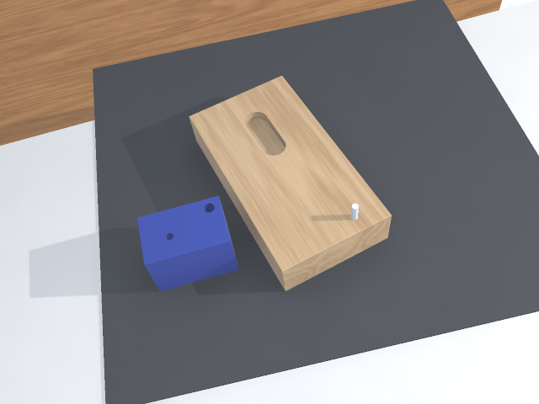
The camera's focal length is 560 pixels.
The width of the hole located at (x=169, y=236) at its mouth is 0.7 cm.
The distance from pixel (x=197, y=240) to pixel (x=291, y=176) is 10.5 cm.
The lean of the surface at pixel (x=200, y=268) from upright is 0°.
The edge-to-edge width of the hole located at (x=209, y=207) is 0.9 cm.
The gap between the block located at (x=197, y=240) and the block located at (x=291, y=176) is 1.6 cm.
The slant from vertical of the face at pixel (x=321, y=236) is 90°.
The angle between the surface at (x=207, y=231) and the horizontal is 0°.
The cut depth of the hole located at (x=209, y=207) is 1.2 cm.
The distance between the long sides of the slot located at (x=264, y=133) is 2.2 cm.
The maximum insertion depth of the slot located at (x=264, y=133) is 1.0 cm.
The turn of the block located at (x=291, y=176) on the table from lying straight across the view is 63°.
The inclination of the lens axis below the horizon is 56°.
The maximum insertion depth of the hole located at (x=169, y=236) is 0.4 cm.
